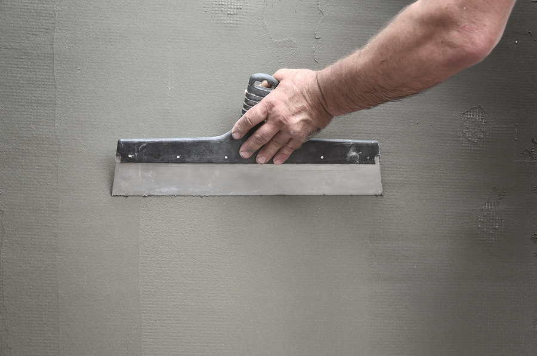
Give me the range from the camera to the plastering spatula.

Roughly 0.639 m.

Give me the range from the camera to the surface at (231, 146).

Roughly 0.626 m.

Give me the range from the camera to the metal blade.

Roughly 0.642 m.

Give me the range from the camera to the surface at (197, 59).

Roughly 0.666 m.

